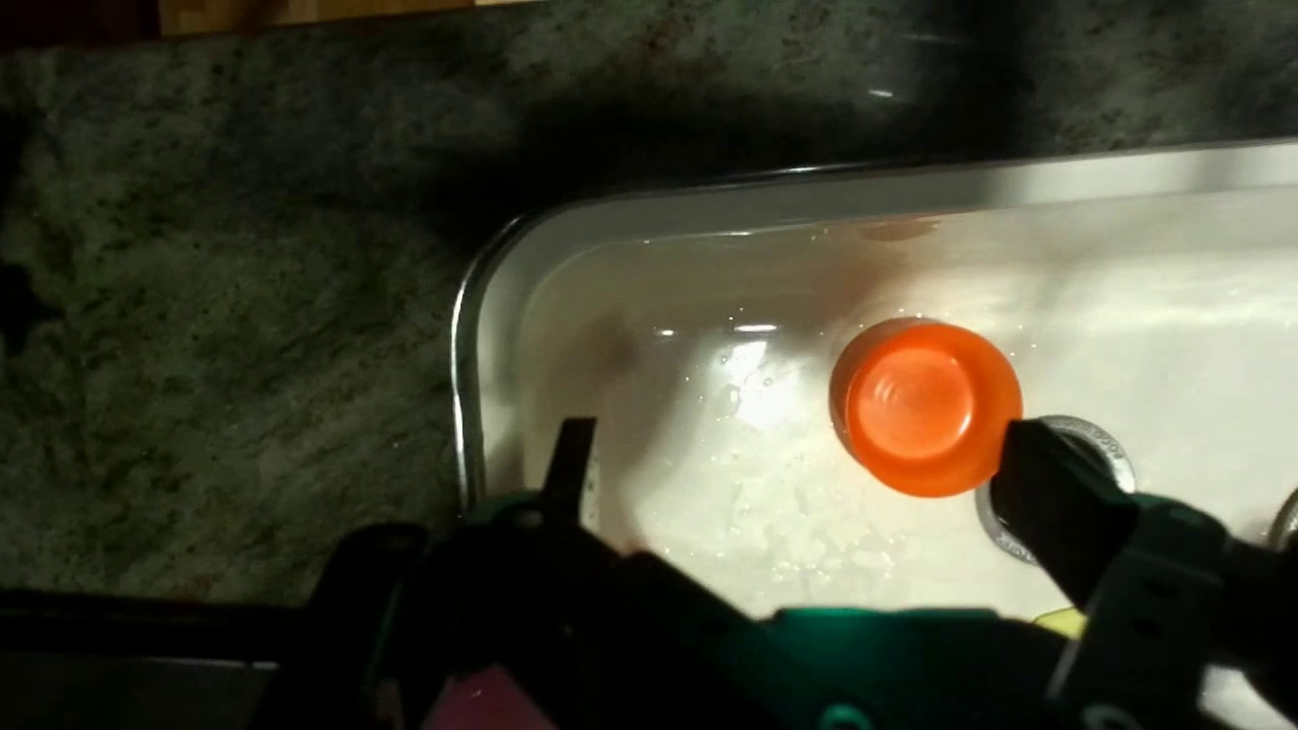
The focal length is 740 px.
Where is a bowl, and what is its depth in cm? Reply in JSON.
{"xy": [923, 406], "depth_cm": 53.6}
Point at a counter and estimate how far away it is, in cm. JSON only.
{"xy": [243, 303], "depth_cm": 36.8}
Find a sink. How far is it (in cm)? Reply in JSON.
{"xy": [1165, 265], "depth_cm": 51.6}
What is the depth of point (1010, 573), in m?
0.543
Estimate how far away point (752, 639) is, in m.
0.083
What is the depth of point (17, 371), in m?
0.383
